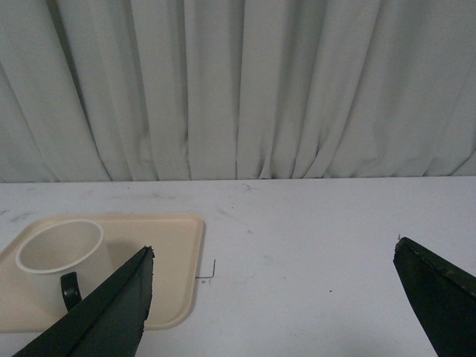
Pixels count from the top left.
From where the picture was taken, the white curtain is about 53.3cm away.
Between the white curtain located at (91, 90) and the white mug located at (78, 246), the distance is 28.7cm.
